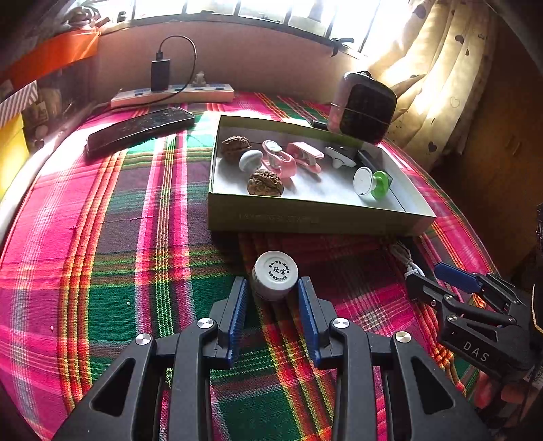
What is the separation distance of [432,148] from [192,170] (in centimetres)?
101.6

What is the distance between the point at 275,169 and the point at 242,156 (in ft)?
0.126

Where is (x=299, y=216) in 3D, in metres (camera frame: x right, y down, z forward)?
(0.020, -0.010, 0.150)

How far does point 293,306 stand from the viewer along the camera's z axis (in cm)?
12.8

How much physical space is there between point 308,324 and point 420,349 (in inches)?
1.93

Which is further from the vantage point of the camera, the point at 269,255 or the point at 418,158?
the point at 418,158

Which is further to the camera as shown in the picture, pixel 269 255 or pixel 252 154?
pixel 252 154

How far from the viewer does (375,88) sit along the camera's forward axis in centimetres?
25.9

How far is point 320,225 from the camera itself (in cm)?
16.2

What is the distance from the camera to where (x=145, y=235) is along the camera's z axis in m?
0.135

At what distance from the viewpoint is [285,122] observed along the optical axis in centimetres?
23.2

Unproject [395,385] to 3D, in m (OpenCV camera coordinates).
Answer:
(0.041, 0.052, 0.046)

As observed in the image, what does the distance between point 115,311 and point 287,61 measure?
645mm

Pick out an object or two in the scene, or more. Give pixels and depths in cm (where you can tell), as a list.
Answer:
- power strip (195, 95): 32.4 cm
- shallow green-and-white box (305, 219): 15.4 cm
- dark phone (139, 127): 21.3 cm
- small white bottle (275, 275): 11.9 cm
- cable (406, 260)

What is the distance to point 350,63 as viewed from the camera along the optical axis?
477 mm

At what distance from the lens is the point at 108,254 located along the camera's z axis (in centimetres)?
11.7

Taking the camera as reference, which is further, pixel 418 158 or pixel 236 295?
pixel 418 158

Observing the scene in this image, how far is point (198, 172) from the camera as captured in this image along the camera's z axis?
0.629 ft
